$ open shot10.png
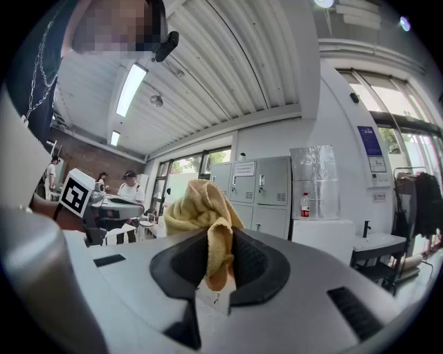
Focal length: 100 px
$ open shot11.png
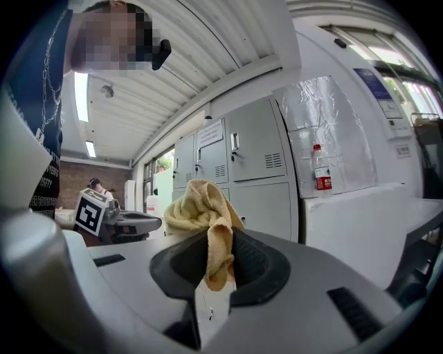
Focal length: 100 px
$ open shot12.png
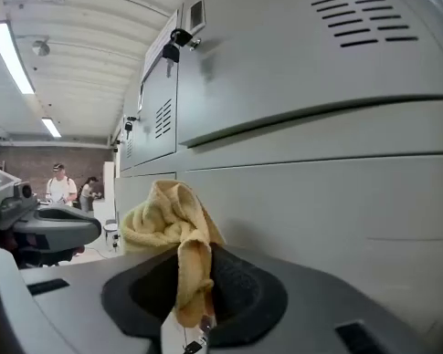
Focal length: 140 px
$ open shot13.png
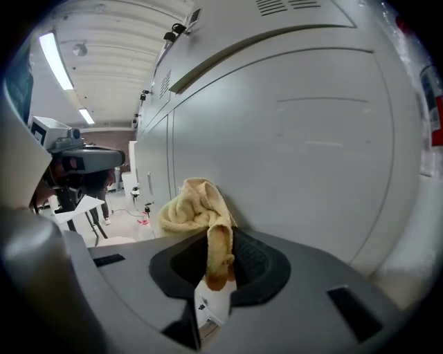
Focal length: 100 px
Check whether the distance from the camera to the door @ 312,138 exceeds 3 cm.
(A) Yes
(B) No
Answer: (A) Yes
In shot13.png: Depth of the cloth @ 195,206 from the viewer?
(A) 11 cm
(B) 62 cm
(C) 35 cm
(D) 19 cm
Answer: (A) 11 cm
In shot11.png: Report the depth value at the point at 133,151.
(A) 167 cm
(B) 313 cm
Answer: (B) 313 cm
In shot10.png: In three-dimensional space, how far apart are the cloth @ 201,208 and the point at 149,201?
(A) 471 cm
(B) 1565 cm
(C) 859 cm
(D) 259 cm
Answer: (A) 471 cm
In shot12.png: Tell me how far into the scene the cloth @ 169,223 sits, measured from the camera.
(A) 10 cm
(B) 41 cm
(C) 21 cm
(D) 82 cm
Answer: (A) 10 cm
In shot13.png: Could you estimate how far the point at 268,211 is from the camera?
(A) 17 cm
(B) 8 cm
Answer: (B) 8 cm
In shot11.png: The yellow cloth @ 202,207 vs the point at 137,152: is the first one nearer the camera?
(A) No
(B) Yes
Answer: (B) Yes
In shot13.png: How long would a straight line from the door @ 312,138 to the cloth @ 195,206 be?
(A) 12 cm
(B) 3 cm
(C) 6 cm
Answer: (A) 12 cm
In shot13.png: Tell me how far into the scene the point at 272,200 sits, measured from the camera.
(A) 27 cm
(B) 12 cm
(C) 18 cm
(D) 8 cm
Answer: (D) 8 cm
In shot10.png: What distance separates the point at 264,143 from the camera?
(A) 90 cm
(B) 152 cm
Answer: (B) 152 cm
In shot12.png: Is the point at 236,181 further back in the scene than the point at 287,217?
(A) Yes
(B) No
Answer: (A) Yes
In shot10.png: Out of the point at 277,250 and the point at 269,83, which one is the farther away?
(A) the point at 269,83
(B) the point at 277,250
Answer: (A) the point at 269,83
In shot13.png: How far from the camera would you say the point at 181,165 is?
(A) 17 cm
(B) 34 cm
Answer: (A) 17 cm
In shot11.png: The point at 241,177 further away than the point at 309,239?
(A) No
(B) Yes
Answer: (B) Yes
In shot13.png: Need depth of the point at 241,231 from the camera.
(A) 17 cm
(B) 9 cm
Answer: (B) 9 cm
